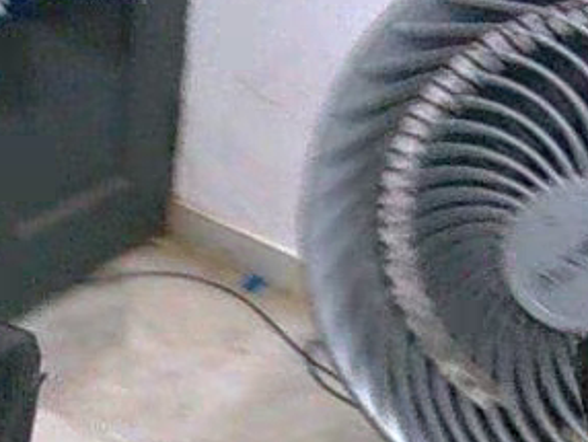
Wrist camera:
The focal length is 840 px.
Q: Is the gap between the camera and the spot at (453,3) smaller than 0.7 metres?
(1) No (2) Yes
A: 2
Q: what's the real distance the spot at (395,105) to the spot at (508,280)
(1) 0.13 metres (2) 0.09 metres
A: 2
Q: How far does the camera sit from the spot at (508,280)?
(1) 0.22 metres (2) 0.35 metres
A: 2
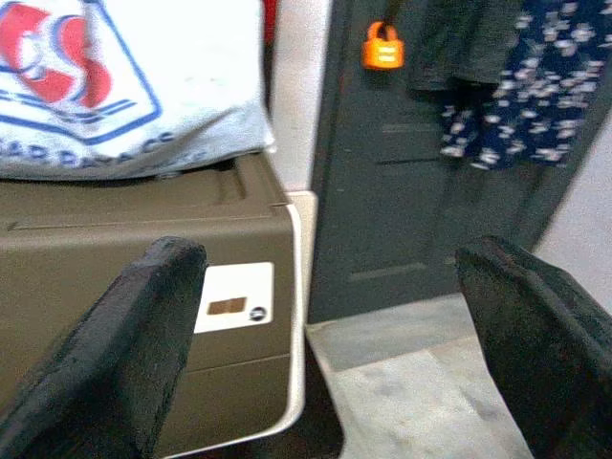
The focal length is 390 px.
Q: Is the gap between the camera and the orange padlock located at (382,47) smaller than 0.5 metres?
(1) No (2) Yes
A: 1
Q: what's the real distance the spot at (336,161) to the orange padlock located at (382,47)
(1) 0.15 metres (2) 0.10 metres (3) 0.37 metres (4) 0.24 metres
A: 4
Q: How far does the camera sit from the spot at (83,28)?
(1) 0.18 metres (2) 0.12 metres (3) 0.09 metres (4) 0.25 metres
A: 4
